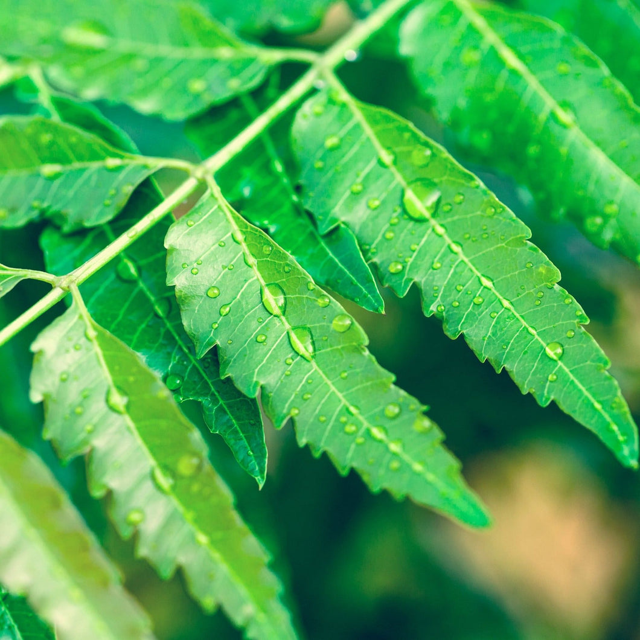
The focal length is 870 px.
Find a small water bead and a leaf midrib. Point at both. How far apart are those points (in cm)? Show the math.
Small water bead: at (422, 200), depth ~ 10.2 cm
Leaf midrib: at (460, 253), depth ~ 9.9 cm
Difference across the image ~ 0.8 cm
Depth difference = 10.2 - 9.9 = 0.3 cm
Total distance = sqrt(difference across the image**2 + depth difference**2) = sqrt(0.8**2 + 0.3**2) = 0.9 cm
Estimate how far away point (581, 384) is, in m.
0.094
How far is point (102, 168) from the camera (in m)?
0.109
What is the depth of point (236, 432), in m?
0.096
